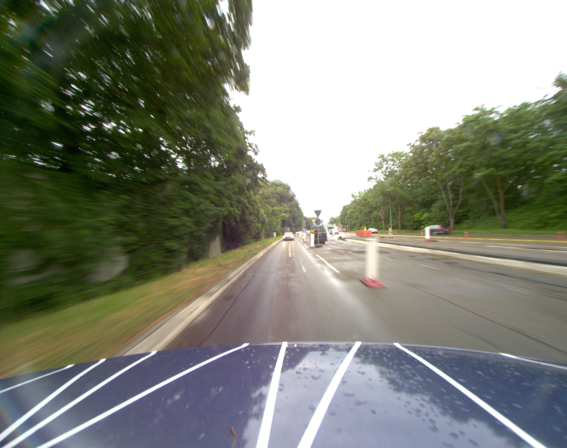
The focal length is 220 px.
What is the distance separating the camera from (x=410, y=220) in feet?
146

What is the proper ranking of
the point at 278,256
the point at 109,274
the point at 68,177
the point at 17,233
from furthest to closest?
the point at 278,256 → the point at 68,177 → the point at 109,274 → the point at 17,233

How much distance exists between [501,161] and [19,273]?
36539mm

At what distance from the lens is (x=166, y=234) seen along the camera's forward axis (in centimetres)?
902

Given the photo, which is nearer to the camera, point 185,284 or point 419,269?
point 185,284

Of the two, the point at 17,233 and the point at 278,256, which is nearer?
the point at 17,233

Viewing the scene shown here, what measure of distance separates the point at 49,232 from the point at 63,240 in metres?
0.39

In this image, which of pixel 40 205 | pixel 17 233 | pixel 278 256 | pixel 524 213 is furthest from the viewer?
pixel 524 213

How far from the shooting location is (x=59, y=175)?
293 inches

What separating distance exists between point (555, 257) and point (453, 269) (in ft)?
15.7

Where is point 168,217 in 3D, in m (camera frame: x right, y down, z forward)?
(-5.21, -0.29, 9.92)

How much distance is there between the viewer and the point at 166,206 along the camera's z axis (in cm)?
909

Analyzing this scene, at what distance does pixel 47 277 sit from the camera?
680 cm

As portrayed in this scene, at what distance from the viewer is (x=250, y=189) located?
63.5 ft

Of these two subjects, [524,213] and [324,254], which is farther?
[524,213]

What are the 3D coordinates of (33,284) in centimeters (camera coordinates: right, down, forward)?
(-737, 180, 642)

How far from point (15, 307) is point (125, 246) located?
11.0ft

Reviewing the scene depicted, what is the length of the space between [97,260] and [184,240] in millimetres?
2867

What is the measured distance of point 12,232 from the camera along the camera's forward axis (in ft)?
19.1

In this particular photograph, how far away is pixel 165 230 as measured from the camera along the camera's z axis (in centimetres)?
892

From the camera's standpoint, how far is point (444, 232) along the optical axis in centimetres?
2854

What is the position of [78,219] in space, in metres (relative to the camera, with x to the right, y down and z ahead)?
(-6.35, -0.12, 6.79)

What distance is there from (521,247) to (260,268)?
15.6 m
